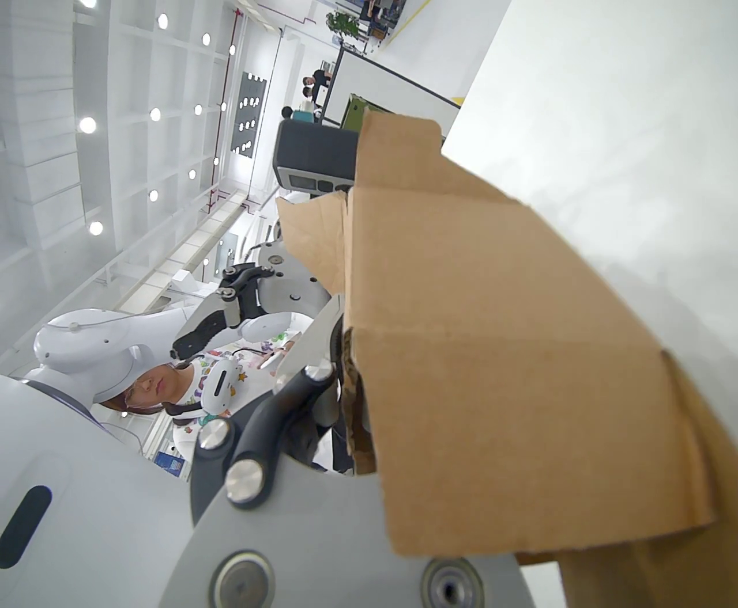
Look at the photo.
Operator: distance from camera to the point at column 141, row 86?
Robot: Approximately 406.9 centimetres.
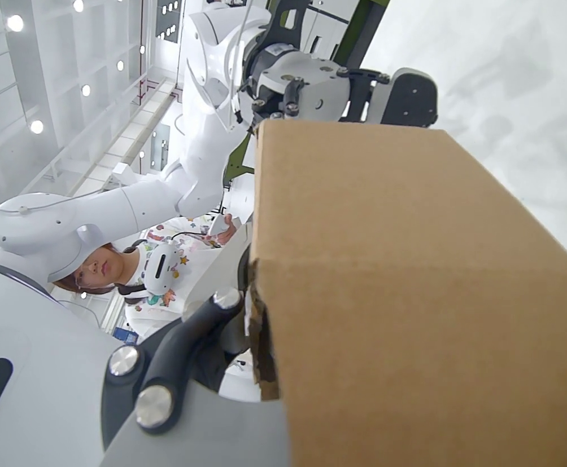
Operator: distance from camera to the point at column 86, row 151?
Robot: Approximately 492.9 centimetres.
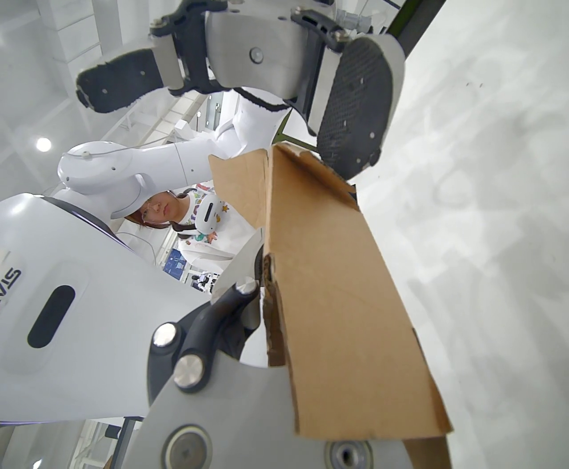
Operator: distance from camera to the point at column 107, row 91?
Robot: Approximately 9.5 centimetres.
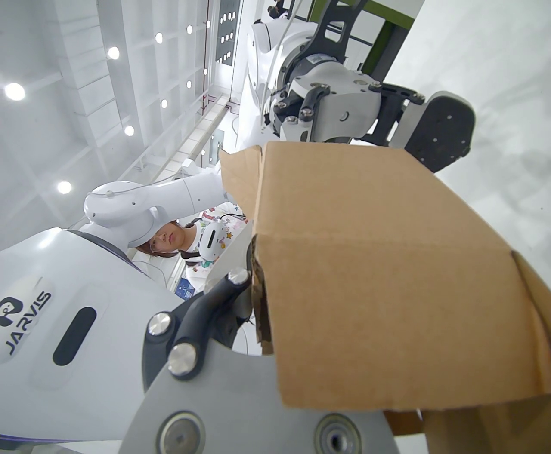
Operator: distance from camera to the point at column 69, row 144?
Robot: Approximately 366.2 centimetres.
